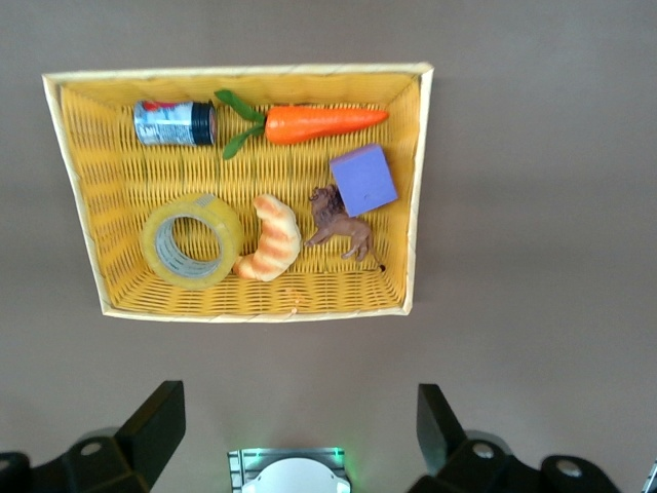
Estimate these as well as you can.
If the camera pans right, does the tape at [188, 272] leave the frame later or earlier than whatever is at the centre right now?
earlier

If the gripper sweeps from the far left of the camera view to the far right, does it pass the tape at [188, 272] after or before passing its current position?
before

